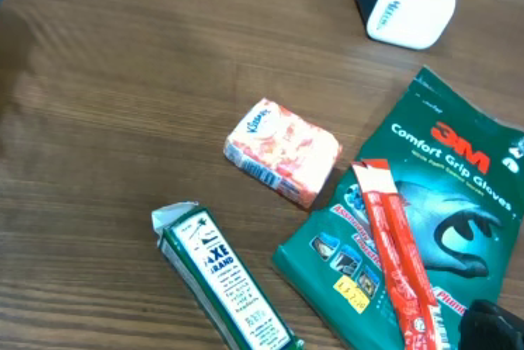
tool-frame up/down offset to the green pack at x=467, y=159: down: 9.2 centimetres
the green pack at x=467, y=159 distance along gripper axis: 27.7 centimetres
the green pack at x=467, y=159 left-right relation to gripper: right
